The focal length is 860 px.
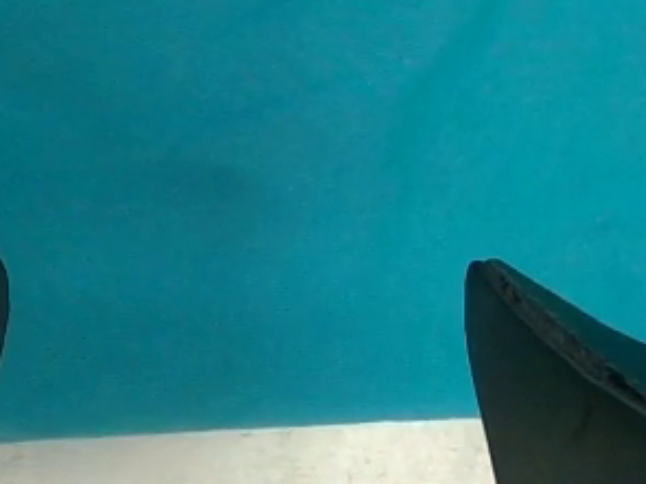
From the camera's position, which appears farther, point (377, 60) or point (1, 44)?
point (377, 60)

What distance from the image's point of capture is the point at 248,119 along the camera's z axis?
0.681 ft

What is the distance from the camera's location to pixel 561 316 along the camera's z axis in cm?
11.6

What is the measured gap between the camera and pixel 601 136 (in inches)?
10.59

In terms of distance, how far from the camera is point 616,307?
29.4 centimetres

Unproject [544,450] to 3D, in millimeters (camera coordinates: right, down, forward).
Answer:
(27, 26, 111)

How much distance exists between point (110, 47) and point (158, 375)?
0.082 meters

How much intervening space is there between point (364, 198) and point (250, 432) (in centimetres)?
7.2

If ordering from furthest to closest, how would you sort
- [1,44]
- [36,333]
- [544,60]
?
[544,60]
[36,333]
[1,44]

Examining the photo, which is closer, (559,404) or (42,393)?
(559,404)

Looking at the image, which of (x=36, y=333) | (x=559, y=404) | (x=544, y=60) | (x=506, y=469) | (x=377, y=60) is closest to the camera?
(x=559, y=404)

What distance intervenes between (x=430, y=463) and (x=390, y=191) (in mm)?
93

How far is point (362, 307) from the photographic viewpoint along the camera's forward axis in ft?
0.794

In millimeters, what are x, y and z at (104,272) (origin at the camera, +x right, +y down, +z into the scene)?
(-52, 7, 201)

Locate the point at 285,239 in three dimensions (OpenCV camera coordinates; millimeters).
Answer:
(-10, -1, 223)

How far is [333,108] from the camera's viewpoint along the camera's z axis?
21.9 centimetres

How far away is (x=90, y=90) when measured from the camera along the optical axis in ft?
0.616

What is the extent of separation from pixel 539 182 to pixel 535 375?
15.6cm

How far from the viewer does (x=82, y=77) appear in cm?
18.6

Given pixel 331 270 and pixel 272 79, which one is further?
pixel 331 270

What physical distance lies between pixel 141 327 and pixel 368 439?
0.283ft

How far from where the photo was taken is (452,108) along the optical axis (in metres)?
0.237

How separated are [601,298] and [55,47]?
0.193 m
